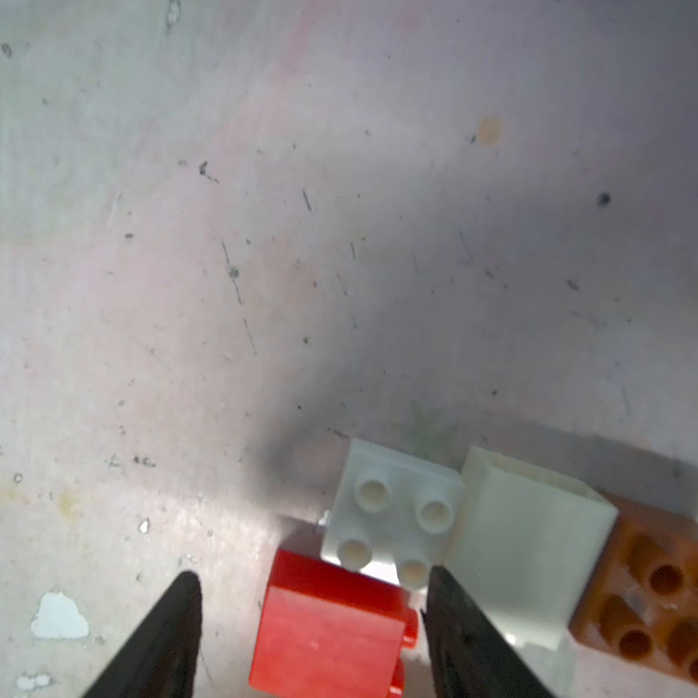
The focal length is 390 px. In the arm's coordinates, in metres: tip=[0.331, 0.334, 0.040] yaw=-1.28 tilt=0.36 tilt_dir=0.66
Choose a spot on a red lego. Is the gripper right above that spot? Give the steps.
Red lego: at (331, 623)
Where the gripper would land: (313, 530)
Error right in the picture ≈ 0.007 m
Error up in the picture ≈ -0.017 m
Picture right, in the arm's axes = (cos(yaw), sin(yaw)) = (cos(-1.28), sin(-1.28)) = (0.287, -0.958)
Picture up, in the arm's axes = (-sin(yaw), cos(yaw)) = (0.958, 0.287)
Move = error right × picture right + error up × picture up = 0.007 × (0.287, -0.958) + (-0.017) × (0.958, 0.287) = (-0.014, -0.012) m
Goal = tip + move = (0.331, 0.334) + (-0.014, -0.012) = (0.317, 0.322) m
Length of the move = √((-0.014)² + (-0.012)²) = 0.018 m
Lined up (within 0.02 m)? 0.018 < 0.02, so yes
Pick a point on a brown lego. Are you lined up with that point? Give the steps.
Brown lego: at (670, 586)
Where the gripper would land: (313, 530)
Error right in the picture ≈ 0.084 m
Error up in the picture ≈ 0.004 m
Picture right, in the arm's axes = (cos(yaw), sin(yaw)) = (cos(-1.28), sin(-1.28)) = (0.287, -0.958)
Picture up, in the arm's axes = (-sin(yaw), cos(yaw)) = (0.958, 0.287)
Move = error right × picture right + error up × picture up = 0.084 × (0.287, -0.958) + 0.004 × (0.958, 0.287) = (0.028, -0.079) m
Goal = tip + move = (0.331, 0.334) + (0.028, -0.079) = (0.359, 0.255) m
Length of the move = √(0.028² + (-0.079)²) = 0.084 m
Lined up (within 0.02 m)? 0.084 ≥ 0.02, so no
